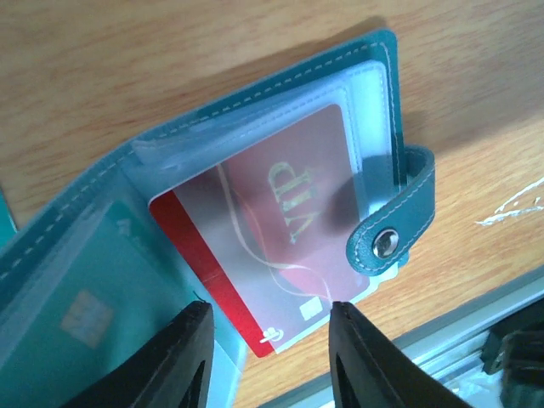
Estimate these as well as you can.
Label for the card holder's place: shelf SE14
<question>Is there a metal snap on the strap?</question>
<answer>yes, a round one</answer>
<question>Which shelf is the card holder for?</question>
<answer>shelf SE14</answer>
<question>How far from the point at (280,212) is the snap strap at (399,221)? Reply in plain English.</question>
<answer>Straight-line distance, the snap strap at (399,221) to the point at (280,212): 36 millimeters.</answer>
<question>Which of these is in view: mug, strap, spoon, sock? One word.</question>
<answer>strap</answer>
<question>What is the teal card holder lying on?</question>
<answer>a wooden surface</answer>
<question>Estimate how far from the lens the point at (85,310) is. Answer in a sentence.</question>
<answer>The estimated depth of the point at (85,310) from the camera is 64 millimeters.</answer>
